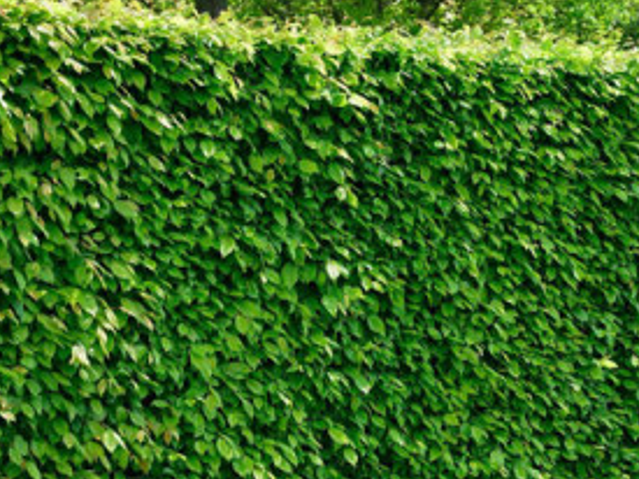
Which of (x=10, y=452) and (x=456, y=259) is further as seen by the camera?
(x=456, y=259)

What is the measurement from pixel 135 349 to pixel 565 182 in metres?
2.71

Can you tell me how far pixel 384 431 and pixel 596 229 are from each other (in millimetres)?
1796

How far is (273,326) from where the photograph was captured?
602 centimetres

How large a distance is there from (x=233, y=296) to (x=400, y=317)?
3.14ft

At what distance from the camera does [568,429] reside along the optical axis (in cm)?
688

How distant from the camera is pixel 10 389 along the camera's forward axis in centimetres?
529

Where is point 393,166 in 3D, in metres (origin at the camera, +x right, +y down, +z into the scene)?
(0.38, -0.38, 6.47)

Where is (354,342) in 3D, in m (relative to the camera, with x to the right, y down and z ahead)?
(0.17, 0.52, 6.26)

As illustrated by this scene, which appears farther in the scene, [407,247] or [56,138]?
[407,247]

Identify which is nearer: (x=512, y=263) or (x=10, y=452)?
(x=10, y=452)

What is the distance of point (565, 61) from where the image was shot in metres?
7.07

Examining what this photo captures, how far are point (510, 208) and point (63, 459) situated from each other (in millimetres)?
2777

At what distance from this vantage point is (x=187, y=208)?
584 cm

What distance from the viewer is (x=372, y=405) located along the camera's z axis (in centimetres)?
629

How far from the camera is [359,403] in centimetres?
621

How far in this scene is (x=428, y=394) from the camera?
254 inches

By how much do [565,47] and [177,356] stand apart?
295 cm

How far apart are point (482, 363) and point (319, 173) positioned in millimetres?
1363

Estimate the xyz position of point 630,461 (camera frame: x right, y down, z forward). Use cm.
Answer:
(175, 125, 708)

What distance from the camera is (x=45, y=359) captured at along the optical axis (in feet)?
17.6
